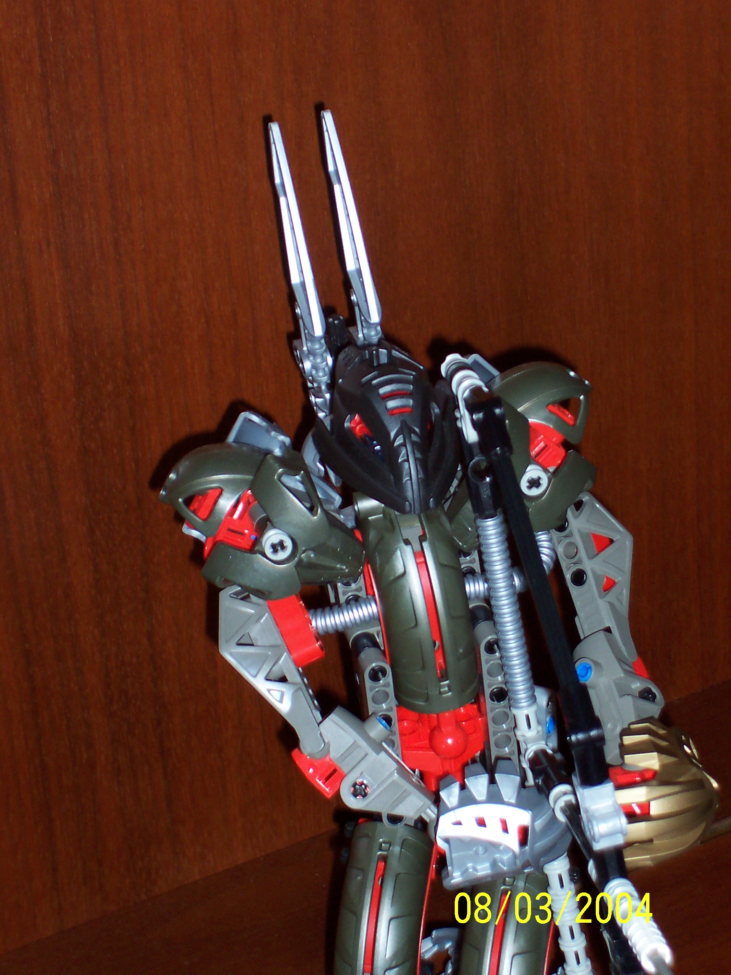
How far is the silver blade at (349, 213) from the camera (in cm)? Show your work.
Edges: (330, 110), (373, 343)
True size ≈ 6.0 cm
Apparent size = √((373 - 330)² + (343 - 110)²) = 237 px
Focal length ≈ 3130 px
Distance = focal length · true size / apparent size = 3130 · 6.0 / 237 = 79.2 cm
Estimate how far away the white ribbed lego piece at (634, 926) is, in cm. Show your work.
Edges: (612, 879), (667, 974)
True size ≈ 2.7 cm
Apparent size = √((667 - 612)² + (974 - 879)²) = 110 px
Distance = focal length · true size / apparent size = 3130 · 2.7 / 110 = 76.8 cm
